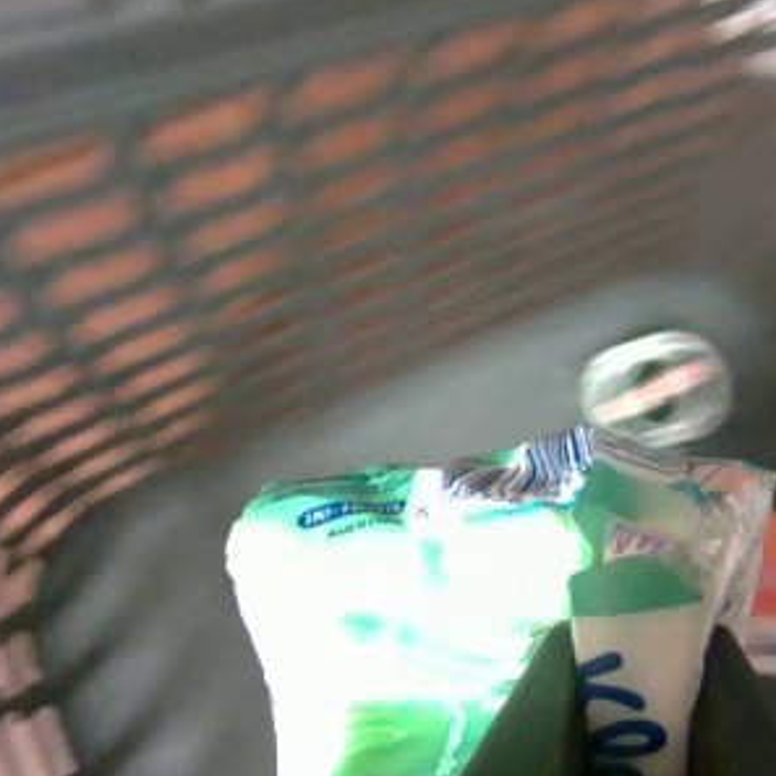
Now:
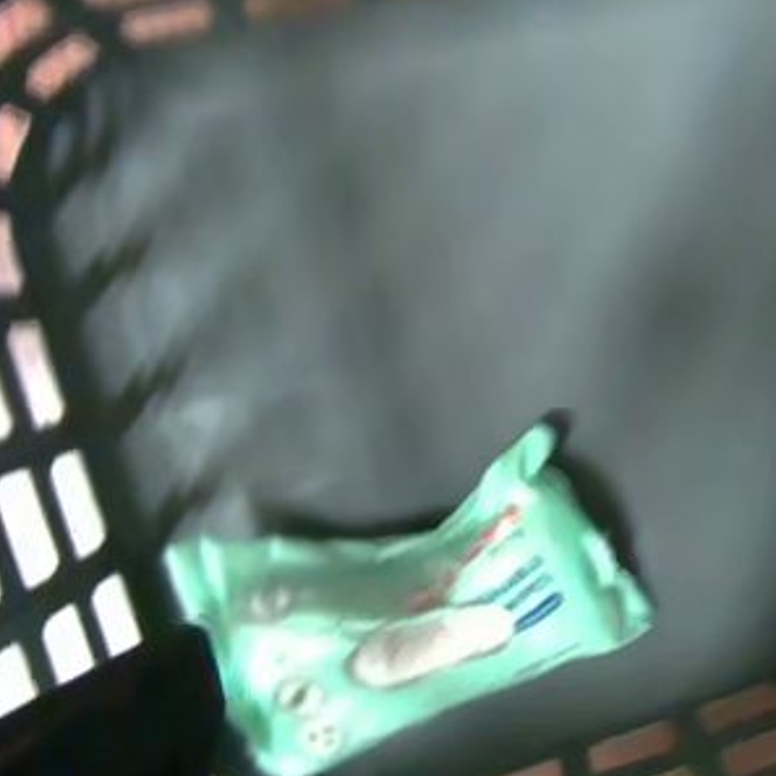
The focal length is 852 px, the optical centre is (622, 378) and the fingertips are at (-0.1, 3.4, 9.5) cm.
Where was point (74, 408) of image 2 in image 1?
[81, 765]
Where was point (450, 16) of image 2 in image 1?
[302, 437]
